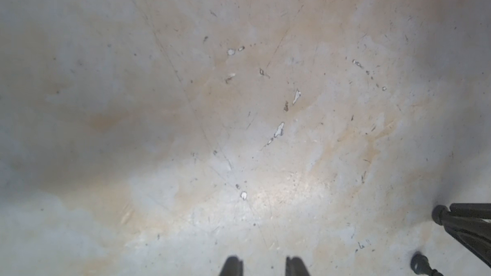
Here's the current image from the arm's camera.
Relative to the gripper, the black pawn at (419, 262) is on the right.
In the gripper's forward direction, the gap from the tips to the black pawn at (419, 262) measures 3.2 inches.
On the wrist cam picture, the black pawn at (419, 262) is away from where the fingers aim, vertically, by 4.6 inches down.
